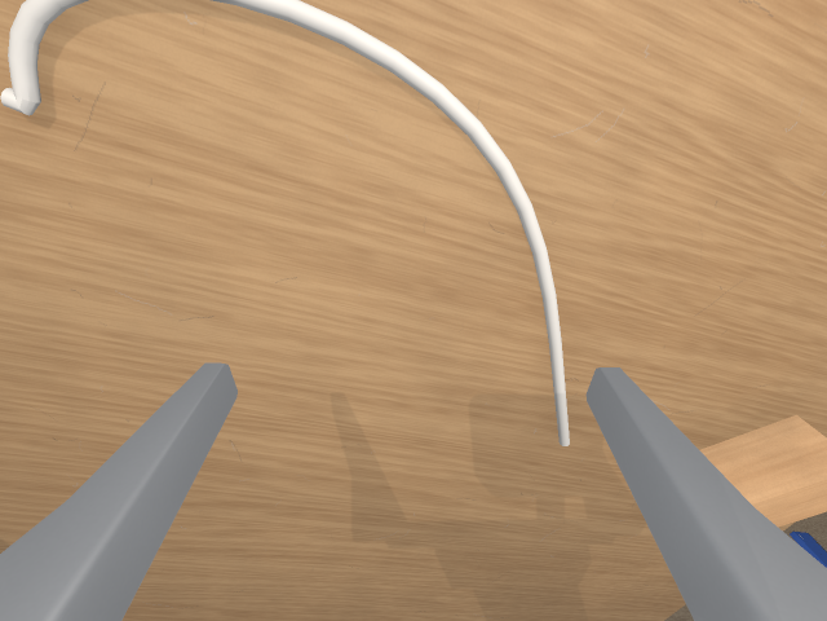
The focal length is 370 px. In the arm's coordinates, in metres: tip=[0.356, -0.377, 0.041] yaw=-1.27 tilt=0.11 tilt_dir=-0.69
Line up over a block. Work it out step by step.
Block: at (777, 468)
Going straight down, the gripper lands at: (400, 289)
Error right in the picture ≈ 0.216 m
Error up in the picture ≈ -0.111 m
Picture right, in the arm's axes = (cos(yaw), sin(yaw)) = (cos(-1.27), sin(-1.27)) = (0.296, -0.955)
Picture up, in the arm's axes = (-sin(yaw), cos(yaw)) = (0.955, 0.296)
Move = error right × picture right + error up × picture up = 0.216 × (0.296, -0.955) + (-0.111) × (0.955, 0.296) = (-0.042, -0.239) m
Target = tip + move = (0.356, -0.377) + (-0.042, -0.239) = (0.314, -0.616) m
Length of the move = √((-0.042)² + (-0.239)²) = 0.243 m
Lined up before the move (within 0.02 m)? 0.243 ≥ 0.02, so no
